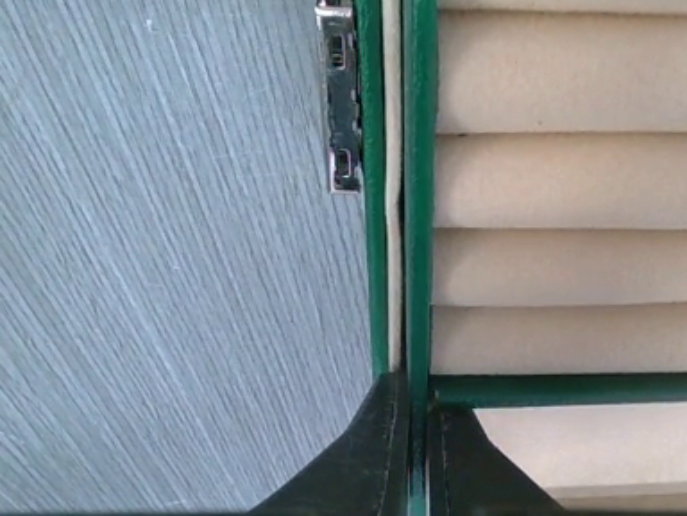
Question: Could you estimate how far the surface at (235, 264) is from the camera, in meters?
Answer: around 0.209 meters

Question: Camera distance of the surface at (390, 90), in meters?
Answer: around 0.109 meters

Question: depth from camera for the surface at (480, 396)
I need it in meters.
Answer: around 0.134 meters

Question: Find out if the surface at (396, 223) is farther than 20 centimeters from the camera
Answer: nope

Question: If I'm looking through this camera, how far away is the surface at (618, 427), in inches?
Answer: around 6.4 inches

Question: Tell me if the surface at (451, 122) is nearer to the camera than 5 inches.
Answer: yep

